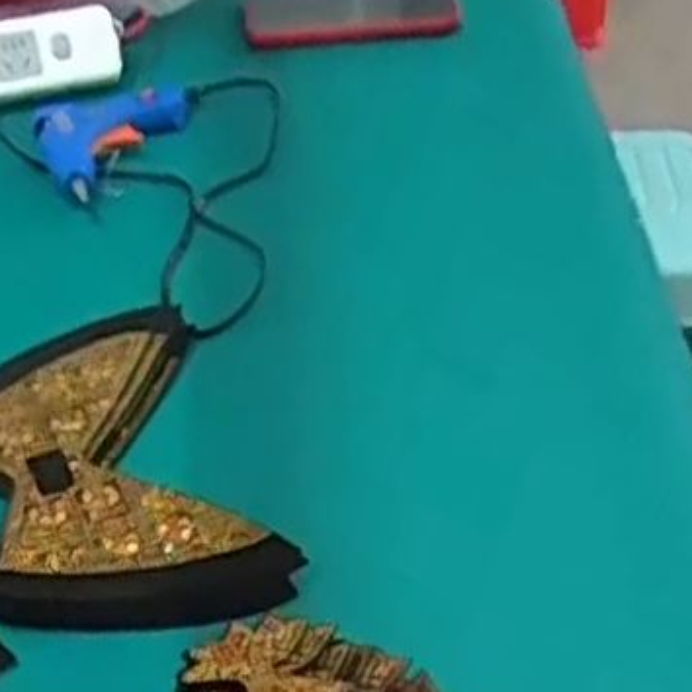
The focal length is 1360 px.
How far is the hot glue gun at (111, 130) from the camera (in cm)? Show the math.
Opposite edges: (60, 188), (186, 88)
Real size ≈ 11.3 cm
Apparent size = √((186 − 60)² + (188 − 88)²) = 161 px
Depth = focal length × real size / apparent size = 1360 × 11.3 / 161 = 95.5 cm
